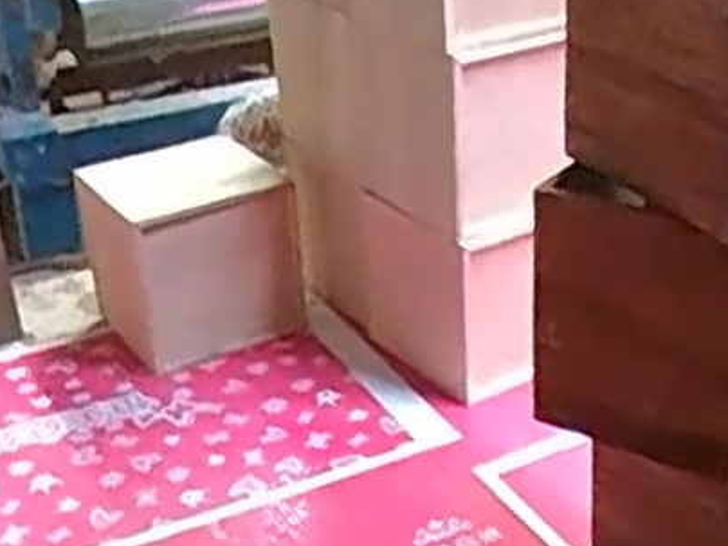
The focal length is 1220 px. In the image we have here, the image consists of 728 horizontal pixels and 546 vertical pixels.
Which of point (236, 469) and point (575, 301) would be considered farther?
point (236, 469)

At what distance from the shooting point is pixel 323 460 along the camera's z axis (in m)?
0.803

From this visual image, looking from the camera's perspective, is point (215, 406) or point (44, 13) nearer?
point (215, 406)

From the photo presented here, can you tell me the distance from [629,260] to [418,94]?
10.16 inches

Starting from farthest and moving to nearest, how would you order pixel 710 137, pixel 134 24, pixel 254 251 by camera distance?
1. pixel 134 24
2. pixel 254 251
3. pixel 710 137

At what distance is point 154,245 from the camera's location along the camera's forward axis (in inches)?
34.32

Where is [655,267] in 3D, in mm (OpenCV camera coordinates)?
(126, -3, 523)

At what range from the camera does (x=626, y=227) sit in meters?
0.528

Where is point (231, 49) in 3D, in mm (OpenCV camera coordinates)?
(-130, -219, 1228)

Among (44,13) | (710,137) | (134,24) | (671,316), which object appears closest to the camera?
(710,137)

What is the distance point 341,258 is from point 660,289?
0.440 metres

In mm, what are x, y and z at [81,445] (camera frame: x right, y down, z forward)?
(-190, 117, 835)

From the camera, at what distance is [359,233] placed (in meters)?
0.902

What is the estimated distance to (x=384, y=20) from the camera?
2.496 ft

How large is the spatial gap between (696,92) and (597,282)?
0.106 meters

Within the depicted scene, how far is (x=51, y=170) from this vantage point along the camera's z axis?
1112mm

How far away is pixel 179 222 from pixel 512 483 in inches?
11.94

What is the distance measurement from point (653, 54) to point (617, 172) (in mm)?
69

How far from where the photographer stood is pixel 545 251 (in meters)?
0.561

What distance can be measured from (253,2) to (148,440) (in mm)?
544

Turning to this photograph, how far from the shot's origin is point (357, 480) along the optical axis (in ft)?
2.572

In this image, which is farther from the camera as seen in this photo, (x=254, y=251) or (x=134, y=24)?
(x=134, y=24)

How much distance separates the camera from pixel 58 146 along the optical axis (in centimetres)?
111.9
